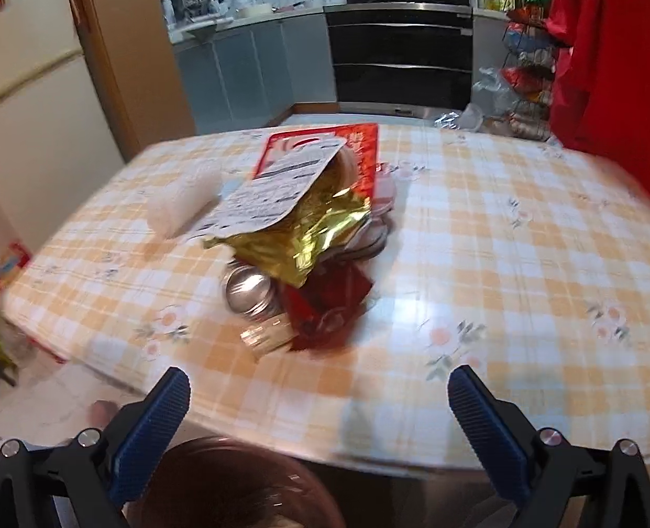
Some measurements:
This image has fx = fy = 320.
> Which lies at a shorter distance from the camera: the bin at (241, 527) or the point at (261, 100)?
The closer one is the bin at (241, 527).
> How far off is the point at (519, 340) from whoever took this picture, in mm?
Estimated at 243mm.
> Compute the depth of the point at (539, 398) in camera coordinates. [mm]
Around 202mm.
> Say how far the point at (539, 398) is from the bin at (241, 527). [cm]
That's roughly 47.1cm.
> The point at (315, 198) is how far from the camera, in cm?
Roughly 26.5cm.
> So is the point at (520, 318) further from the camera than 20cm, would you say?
yes
